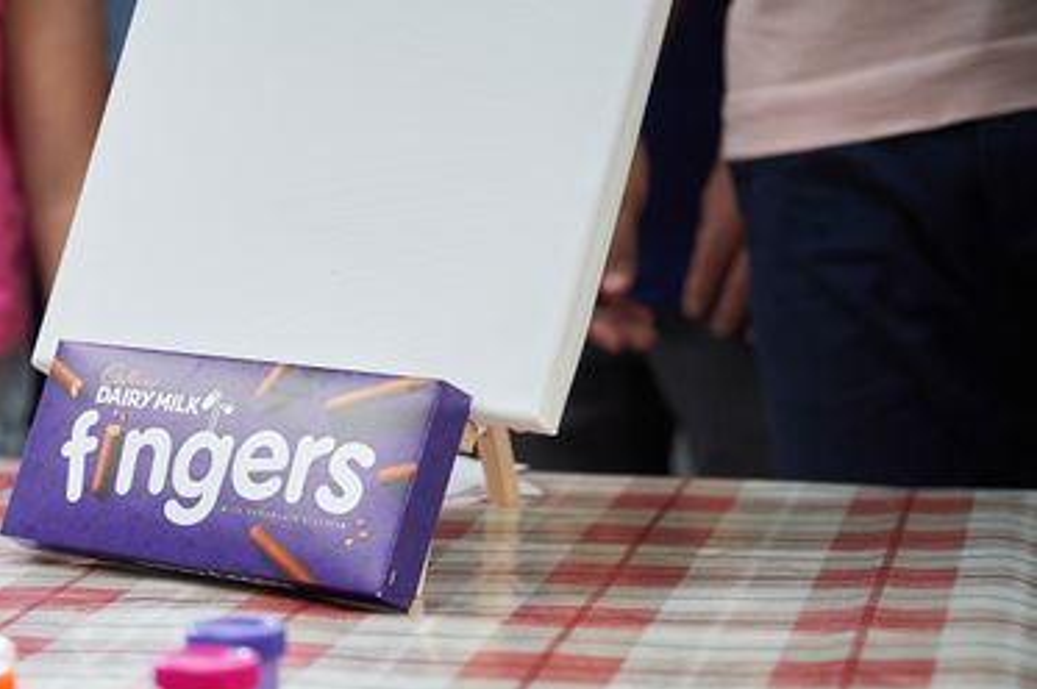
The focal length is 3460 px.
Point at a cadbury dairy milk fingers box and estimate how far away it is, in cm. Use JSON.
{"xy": [237, 470], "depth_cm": 135.6}
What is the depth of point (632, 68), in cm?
137.9
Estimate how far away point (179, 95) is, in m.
1.507
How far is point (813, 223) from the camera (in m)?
1.640
